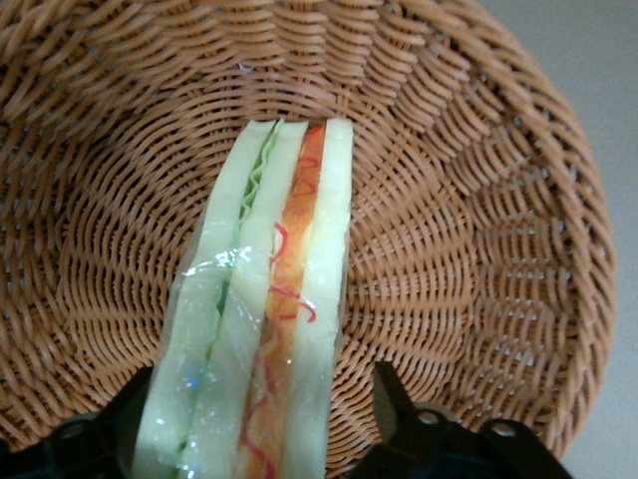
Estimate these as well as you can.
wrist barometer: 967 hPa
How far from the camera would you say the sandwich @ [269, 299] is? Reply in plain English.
About 0.115 m from the camera.
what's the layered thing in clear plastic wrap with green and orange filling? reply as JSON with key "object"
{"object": "sandwich"}
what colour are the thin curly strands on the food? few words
red or pinkish red
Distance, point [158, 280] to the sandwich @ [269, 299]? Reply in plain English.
Around 0.103 m.
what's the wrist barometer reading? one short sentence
The wrist barometer reads 967 hPa.
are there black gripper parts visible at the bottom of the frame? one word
Yes
